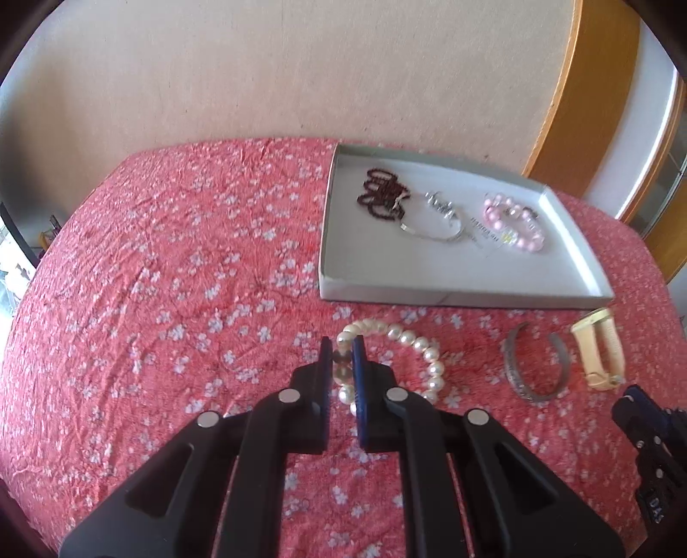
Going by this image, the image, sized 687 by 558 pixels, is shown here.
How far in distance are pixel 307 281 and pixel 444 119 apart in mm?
313

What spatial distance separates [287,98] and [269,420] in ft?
1.25

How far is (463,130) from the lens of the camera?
1.030ft

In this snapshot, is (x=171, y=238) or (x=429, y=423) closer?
(x=429, y=423)

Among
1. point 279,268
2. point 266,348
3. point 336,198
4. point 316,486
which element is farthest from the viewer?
point 336,198

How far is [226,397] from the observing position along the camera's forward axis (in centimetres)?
13.6

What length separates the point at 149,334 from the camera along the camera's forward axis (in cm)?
15.3

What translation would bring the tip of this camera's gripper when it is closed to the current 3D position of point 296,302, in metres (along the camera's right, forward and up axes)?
(-0.030, 0.048, 0.020)

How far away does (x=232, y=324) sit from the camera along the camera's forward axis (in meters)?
0.17

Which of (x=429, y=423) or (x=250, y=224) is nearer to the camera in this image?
(x=429, y=423)

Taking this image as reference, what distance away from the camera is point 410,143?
1.135 ft

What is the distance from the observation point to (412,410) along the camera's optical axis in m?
0.07

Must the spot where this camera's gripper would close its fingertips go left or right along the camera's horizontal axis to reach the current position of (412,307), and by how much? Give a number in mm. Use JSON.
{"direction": "right", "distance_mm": 51}

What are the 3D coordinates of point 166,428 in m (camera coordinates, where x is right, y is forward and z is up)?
(-0.107, 0.117, -0.091)

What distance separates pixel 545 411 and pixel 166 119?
1.950 feet

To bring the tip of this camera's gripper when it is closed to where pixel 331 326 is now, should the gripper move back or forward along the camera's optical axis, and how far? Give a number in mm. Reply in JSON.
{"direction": "forward", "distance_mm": 38}

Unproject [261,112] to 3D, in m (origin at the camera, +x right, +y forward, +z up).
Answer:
(-0.115, 0.317, 0.246)

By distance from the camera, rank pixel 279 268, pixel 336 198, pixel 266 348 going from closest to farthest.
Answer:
1. pixel 266 348
2. pixel 279 268
3. pixel 336 198

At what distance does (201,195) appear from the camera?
250mm

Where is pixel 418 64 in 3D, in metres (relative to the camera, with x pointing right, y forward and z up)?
(0.101, 0.245, 0.281)

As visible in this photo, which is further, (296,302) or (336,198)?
(336,198)

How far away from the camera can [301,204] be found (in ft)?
0.80

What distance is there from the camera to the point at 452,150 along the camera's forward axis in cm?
34.5

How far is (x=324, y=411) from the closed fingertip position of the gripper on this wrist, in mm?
56

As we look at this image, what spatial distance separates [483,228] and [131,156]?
0.58 metres

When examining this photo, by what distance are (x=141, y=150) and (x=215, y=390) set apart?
1.572ft

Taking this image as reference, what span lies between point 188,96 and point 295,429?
0.45 meters
